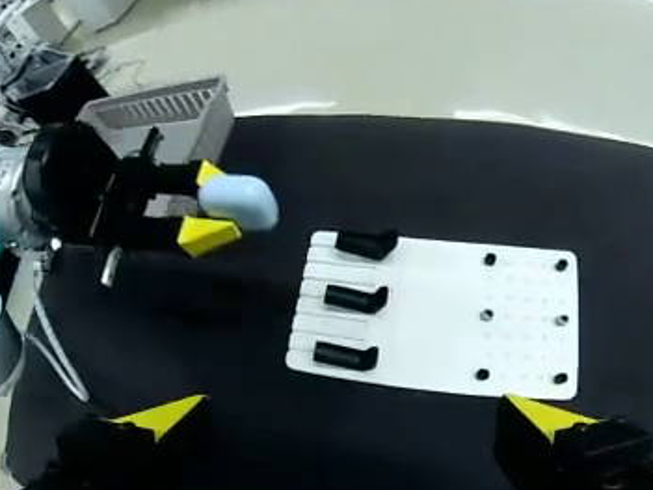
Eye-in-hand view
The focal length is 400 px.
Shifting the basket at (159, 118) onto where the held case at (239, 204) is means going, along the camera's axes, 27.3 centimeters right, 21.0 centimeters down and 33.1 centimeters back.
To place the plate at (428, 299) at the held case at (239, 204), the robot would have to move it horizontally to the left in the image.
With the plate at (428, 299) as reference, camera depth of the held case at (239, 204): closer.
Considering only the image's vertical axis, the way the plate at (428, 299) lies from the basket at (159, 118) is down.
